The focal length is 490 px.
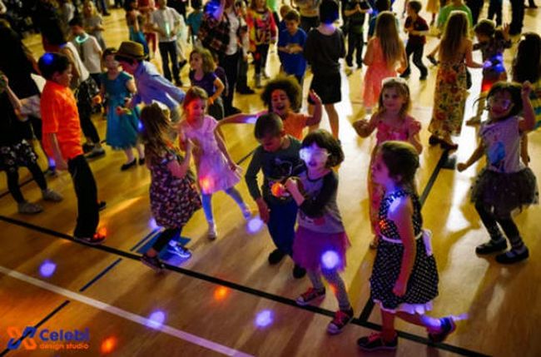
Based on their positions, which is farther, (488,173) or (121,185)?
(121,185)

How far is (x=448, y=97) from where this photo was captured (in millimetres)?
4879

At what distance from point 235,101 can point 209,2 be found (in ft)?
4.77

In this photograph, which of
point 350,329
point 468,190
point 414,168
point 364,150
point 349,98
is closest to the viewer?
point 414,168

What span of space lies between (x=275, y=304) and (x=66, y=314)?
1476mm

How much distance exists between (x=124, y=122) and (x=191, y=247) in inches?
71.8

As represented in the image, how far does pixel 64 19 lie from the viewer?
8.42 m

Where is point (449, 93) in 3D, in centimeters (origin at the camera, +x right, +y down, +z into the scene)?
(179, -85, 486)

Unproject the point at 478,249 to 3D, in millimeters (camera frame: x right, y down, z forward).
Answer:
(1524, 519, 3564)

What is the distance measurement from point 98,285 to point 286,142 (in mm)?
1832

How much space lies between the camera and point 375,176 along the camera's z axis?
2477 millimetres

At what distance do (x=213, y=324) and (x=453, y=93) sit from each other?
130 inches

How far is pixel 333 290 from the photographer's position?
2.92m

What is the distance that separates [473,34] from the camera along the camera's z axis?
8.59 m

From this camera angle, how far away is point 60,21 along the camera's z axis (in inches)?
228

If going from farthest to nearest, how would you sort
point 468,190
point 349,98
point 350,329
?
point 349,98 > point 468,190 > point 350,329

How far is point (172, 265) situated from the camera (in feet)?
12.5

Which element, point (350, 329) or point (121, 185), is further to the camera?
point (121, 185)

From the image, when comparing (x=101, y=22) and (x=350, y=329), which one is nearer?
(x=350, y=329)

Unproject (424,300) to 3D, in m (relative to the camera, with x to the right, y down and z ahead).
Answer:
(0.81, 0.64, 2.55)

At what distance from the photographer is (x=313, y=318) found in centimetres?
313

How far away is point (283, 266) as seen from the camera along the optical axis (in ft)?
12.0

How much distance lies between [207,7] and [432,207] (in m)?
3.81
